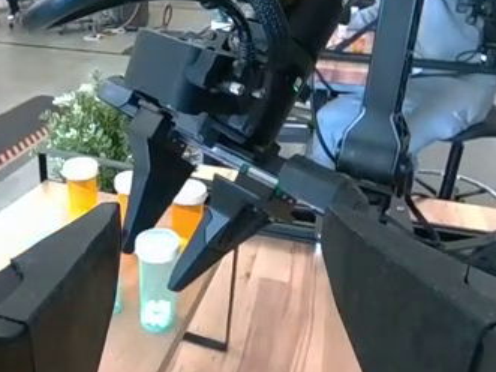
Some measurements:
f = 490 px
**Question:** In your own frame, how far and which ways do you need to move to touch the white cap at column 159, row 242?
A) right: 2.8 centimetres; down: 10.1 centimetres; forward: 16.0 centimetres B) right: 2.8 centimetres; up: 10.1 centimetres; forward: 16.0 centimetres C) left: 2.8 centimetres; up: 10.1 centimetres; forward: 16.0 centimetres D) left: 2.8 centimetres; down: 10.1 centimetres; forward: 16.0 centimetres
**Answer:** D) left: 2.8 centimetres; down: 10.1 centimetres; forward: 16.0 centimetres

